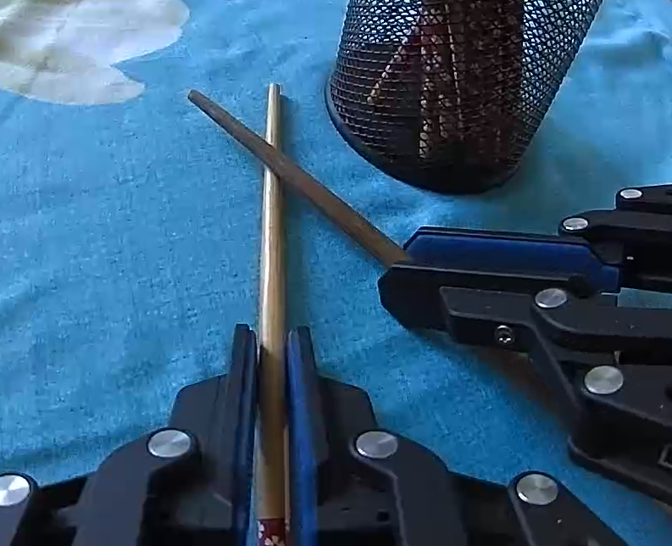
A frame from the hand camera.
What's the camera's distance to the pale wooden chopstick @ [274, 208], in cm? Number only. 15.0
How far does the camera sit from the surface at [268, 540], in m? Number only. 0.101
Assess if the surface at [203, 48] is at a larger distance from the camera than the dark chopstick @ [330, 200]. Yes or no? Yes
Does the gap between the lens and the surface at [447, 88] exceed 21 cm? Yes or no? No
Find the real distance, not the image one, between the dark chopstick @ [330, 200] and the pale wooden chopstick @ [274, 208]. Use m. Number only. 0.017
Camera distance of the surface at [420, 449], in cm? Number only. 8.3
